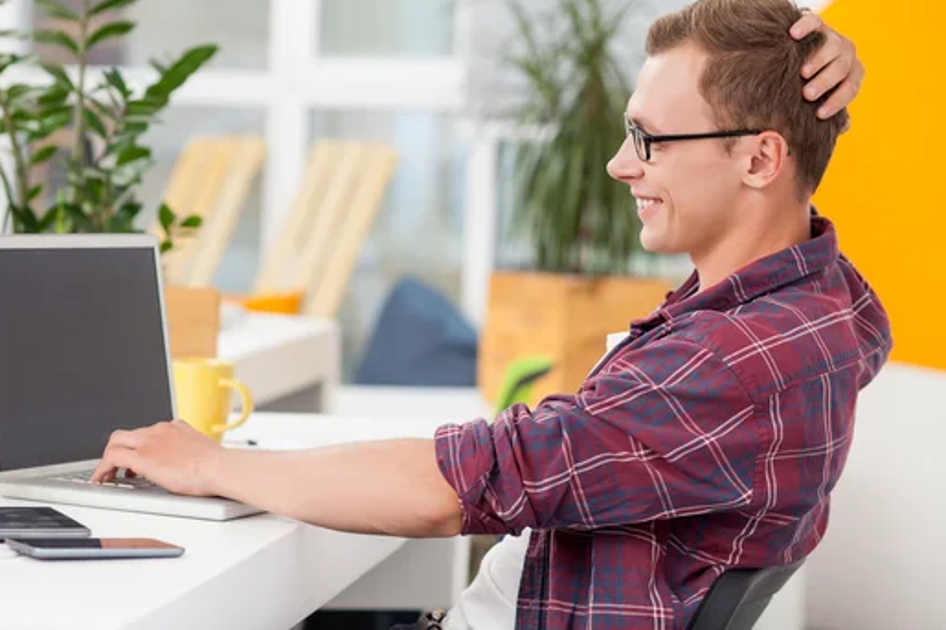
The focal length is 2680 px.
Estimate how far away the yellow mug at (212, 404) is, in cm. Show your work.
Edges: (215, 358), (216, 441)
Real size parallel to the image plane ≈ 8.4 cm
Size in the image = sqrt((216 - 215)^2 + (441 - 358)^2) = 83 px
Distance from the camera = focal length * real size / size in the image = 2680 * 8.4 / 83 = 271.2 cm
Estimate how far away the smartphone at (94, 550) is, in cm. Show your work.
Edges: (10, 548), (184, 549)
Real size parallel to the image plane ≈ 14.3 cm
Size in the image = sqrt((184 - 10)^2 + (549 - 548)^2) = 174 px
Distance from the camera = focal length * real size / size in the image = 2680 * 14.3 / 174 = 220.3 cm
